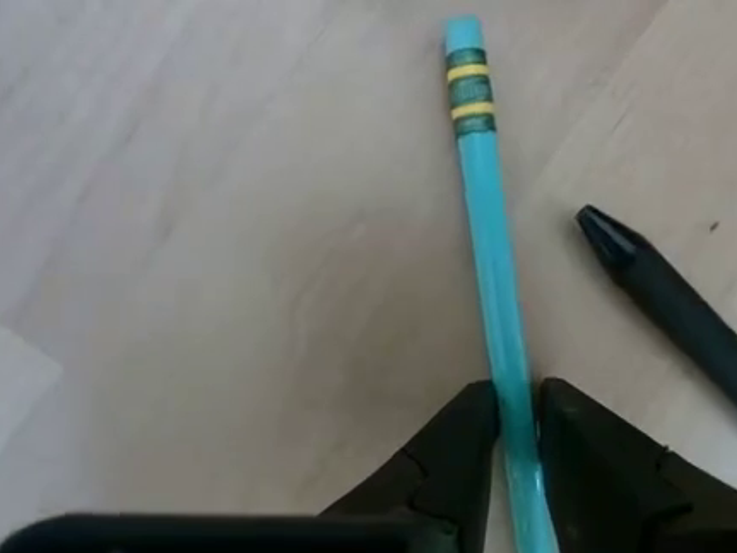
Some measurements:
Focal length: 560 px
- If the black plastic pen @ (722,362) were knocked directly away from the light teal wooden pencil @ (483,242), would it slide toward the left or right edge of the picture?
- Right.
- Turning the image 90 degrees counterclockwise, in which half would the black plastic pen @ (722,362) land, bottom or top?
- Top.
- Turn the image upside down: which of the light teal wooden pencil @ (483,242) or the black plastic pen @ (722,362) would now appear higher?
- The black plastic pen.
